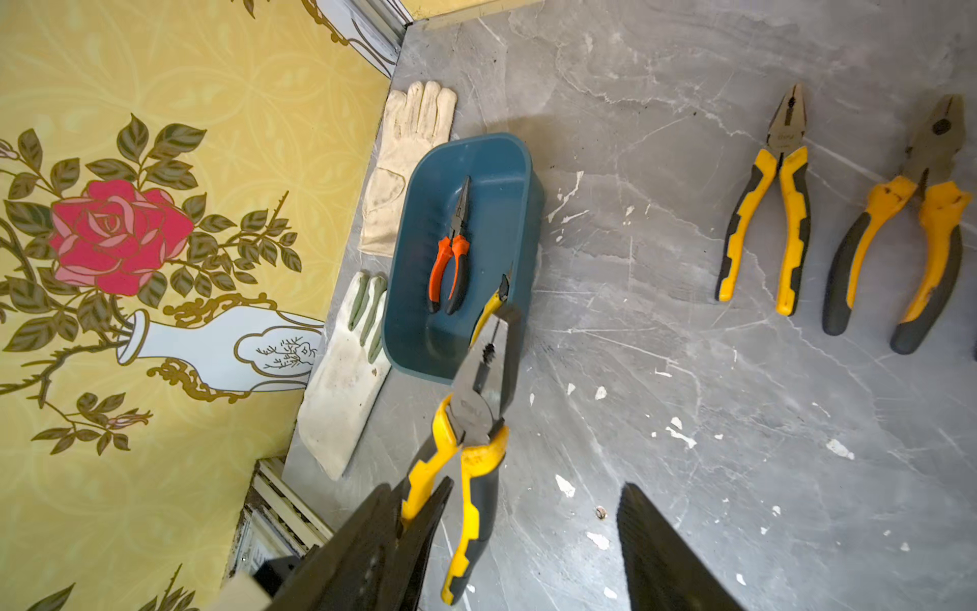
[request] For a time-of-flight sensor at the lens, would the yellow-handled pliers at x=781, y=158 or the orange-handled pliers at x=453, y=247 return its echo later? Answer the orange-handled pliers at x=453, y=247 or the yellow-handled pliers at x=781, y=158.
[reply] the orange-handled pliers
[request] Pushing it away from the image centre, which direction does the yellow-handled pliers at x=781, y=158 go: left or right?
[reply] right
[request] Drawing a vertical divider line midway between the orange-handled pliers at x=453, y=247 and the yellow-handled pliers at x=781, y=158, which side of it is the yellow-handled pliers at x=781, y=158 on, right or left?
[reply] right
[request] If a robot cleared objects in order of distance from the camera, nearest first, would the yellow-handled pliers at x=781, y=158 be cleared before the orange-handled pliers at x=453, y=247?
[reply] yes
